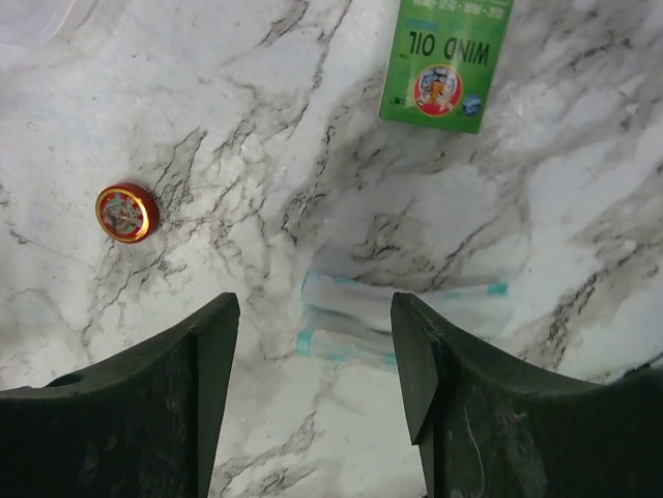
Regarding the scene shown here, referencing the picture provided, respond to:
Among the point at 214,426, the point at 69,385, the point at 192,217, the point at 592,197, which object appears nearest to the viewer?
the point at 69,385

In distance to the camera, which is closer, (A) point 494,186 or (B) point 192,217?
(A) point 494,186

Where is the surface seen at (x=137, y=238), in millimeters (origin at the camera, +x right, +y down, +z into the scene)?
(-85, -6, 175)

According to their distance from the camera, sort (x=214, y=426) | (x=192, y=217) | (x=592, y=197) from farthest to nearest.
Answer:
(x=192, y=217) → (x=592, y=197) → (x=214, y=426)

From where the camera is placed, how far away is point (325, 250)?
175 millimetres

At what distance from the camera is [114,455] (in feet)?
0.21

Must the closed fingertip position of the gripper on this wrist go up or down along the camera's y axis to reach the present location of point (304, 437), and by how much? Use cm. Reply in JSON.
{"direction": "down", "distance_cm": 8.2}

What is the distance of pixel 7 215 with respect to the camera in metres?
0.19

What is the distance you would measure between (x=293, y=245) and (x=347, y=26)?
86 mm

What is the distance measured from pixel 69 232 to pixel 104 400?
158 mm

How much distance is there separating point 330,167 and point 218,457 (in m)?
0.18

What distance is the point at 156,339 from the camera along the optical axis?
0.10 m

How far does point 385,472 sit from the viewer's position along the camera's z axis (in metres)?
0.22

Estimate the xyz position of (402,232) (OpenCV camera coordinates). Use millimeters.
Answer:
(28, -7, 168)

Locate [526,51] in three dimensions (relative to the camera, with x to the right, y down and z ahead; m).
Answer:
(0.066, -0.068, 0.137)

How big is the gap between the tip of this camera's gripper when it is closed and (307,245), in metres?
0.03

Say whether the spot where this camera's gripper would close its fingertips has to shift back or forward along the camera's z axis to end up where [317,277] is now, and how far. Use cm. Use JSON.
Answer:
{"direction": "forward", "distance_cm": 3.1}

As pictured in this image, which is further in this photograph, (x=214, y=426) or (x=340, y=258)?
(x=340, y=258)

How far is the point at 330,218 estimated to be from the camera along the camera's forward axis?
0.17m

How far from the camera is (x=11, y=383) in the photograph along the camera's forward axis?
0.758ft

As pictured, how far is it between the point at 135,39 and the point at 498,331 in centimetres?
18.8

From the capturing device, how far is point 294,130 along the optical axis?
15.7 cm

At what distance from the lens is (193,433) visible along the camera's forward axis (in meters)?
0.10

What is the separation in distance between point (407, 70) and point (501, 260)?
0.283 feet

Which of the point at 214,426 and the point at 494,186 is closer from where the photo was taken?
the point at 214,426

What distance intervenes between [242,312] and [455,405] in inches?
5.17

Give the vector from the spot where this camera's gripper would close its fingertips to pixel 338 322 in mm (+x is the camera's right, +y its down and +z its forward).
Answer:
(9, 14, 36)
